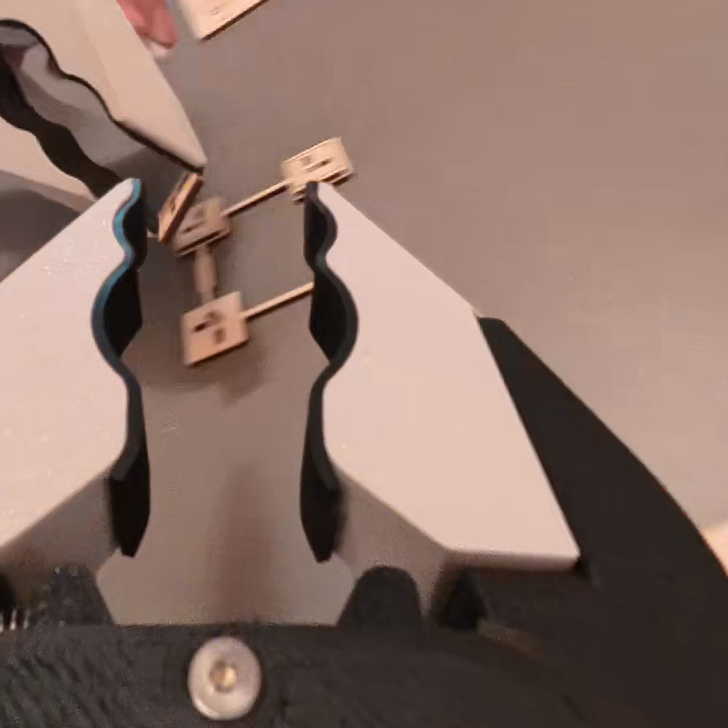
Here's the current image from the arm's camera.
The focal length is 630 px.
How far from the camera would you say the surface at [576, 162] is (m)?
About 0.225 metres.

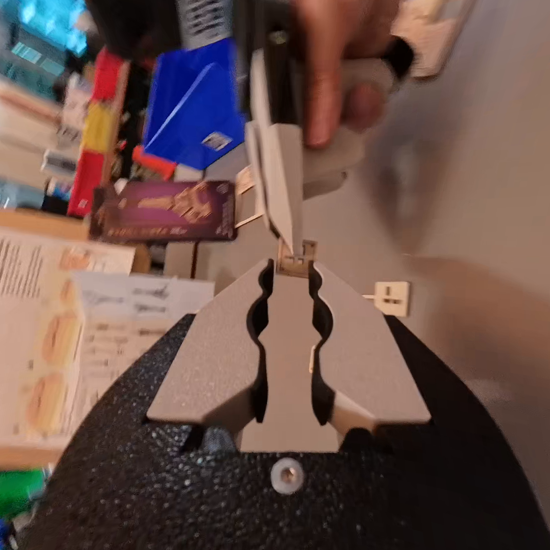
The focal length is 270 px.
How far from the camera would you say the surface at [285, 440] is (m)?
About 0.250 metres.

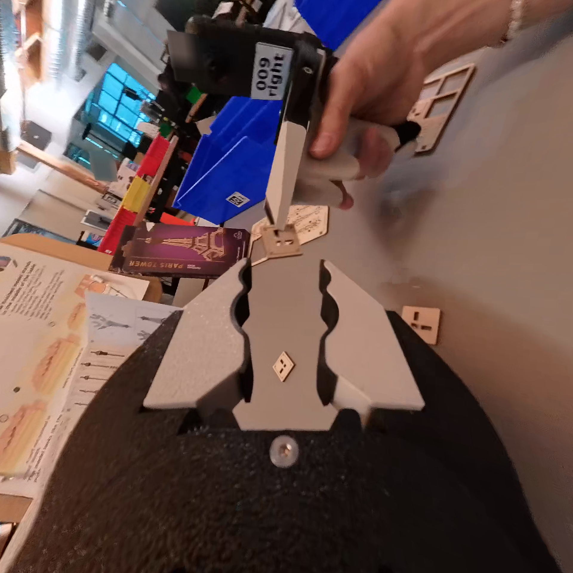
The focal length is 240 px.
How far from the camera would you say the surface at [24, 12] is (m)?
About 3.965 metres.

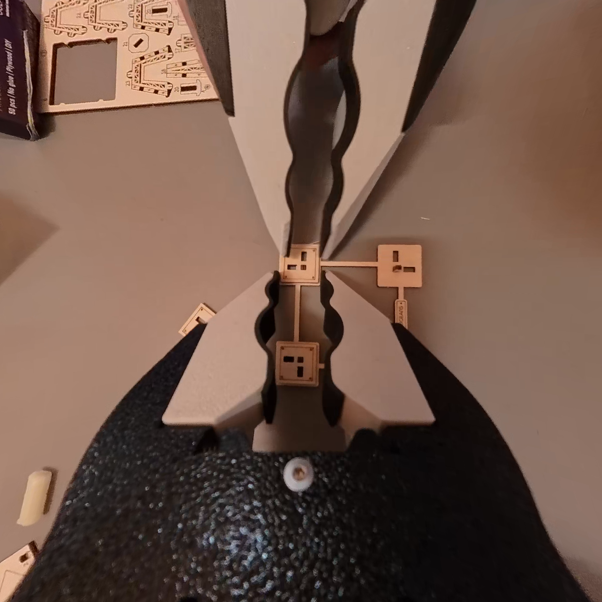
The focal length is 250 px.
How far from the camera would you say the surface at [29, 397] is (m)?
About 0.157 metres.

